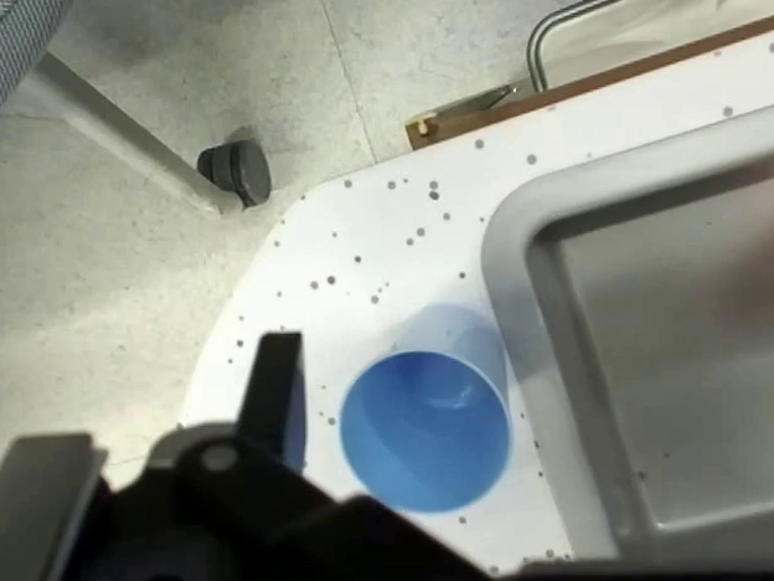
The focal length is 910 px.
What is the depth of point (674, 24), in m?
0.391
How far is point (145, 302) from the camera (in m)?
0.968
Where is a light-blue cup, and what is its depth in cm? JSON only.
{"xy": [423, 420], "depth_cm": 23.2}
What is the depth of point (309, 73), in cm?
88.0
